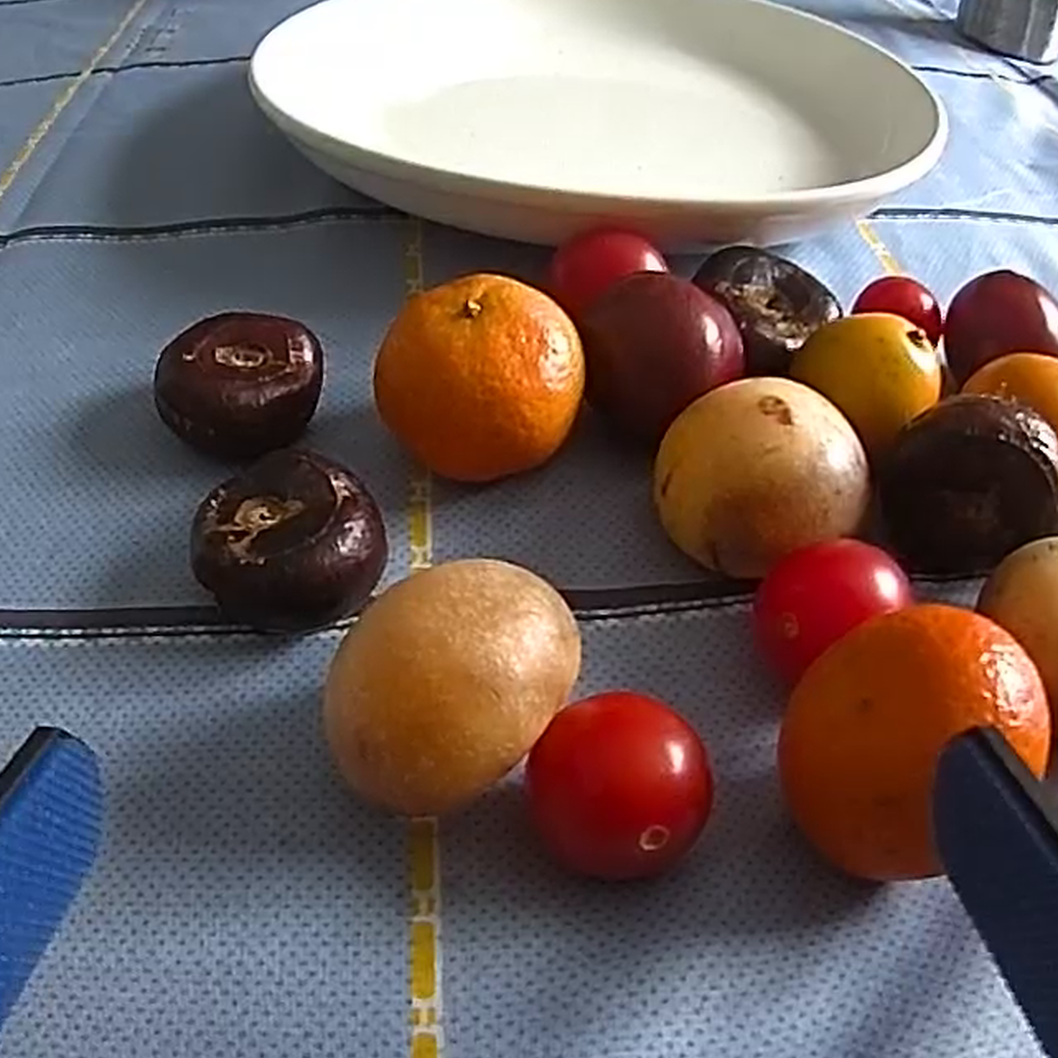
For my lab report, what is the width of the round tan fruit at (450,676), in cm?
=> 4.6 centimetres
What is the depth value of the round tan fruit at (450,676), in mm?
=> 151 millimetres
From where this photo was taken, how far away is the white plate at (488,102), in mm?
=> 392 millimetres
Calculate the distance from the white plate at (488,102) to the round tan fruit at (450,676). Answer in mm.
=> 299 millimetres
